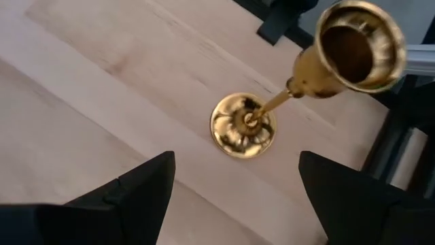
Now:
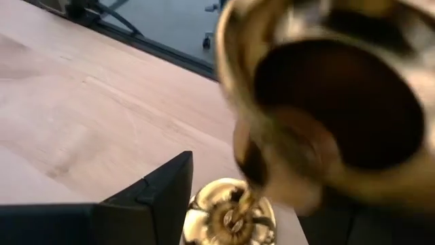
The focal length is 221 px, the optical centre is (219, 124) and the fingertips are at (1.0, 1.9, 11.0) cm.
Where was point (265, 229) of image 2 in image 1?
[267, 133]
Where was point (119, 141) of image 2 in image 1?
[161, 52]
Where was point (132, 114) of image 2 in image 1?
[171, 29]
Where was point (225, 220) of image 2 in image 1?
[245, 119]
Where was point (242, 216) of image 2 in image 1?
[257, 119]
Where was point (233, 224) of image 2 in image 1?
[250, 122]
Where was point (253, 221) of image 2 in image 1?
[262, 125]
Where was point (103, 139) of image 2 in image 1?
[149, 49]
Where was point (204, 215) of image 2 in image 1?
[228, 118]
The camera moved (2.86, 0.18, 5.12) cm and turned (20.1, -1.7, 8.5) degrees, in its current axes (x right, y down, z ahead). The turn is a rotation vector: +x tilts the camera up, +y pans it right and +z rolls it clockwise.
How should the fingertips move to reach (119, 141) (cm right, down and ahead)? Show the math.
Match in image 1: (161, 52)
Lens distortion: small
With the camera's turn undone = (161, 52) rotated by (-20.1, 1.7, -8.5) degrees = (166, 140)
Parallax in x = 166 - 119 = 47 px
Pixels from centre = 166 - 219 = -53 px
Depth = (focal length * move right - pixels from centre * move ahead) / parallax = (221 * 2.86 - (-53) * 5.12) / 47 = (632.06 - (-271.36)) / 47 = 903.42 / 47 = 19.2 cm
Right of the camera = (x - centre x) * depth / focal length = (119 - 219) * 19.2 / 221 = -8.7 cm
Down from the camera = (y - centre y) * depth / focal length = (141 - 124) * 19.2 / 221 = 1.5 cm
From the fingertips = (right, down, depth) - fingertips = (-8.7, 1.5, 19.2) - (1.0, 1.9, 11.0) = (-9.7, -0.4, 8.2) cm
Would closing now pinch that exact spot? no
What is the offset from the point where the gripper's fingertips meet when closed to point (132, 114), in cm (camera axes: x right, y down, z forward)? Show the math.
Match in image 1: (171, 29)
Lens distortion: small
With the camera's turn undone = (171, 29) rotated by (-20.1, 1.7, -8.5) degrees = (174, 119)
Parallax in x = 174 - 132 = 42 px
Pixels from centre = 174 - 219 = -45 px
Depth = (focal length * move right - pixels from centre * move ahead) / parallax = (221 * 2.86 - (-45) * 5.12) / 42 = (632.06 - (-230.4)) / 42 = 862.46 / 42 = 20.5 cm
Right of the camera = (x - centre x) * depth / focal length = (132 - 219) * 20.5 / 221 = -8.1 cm
Down from the camera = (y - centre y) * depth / focal length = (114 - 124) * 20.5 / 221 = -0.9 cm
From the fingertips = (right, down, depth) - fingertips = (-8.1, -0.9, 20.5) - (1.0, 1.9, 11.0) = (-9.1, -2.8, 9.5) cm
Would closing now pinch that exact spot? no
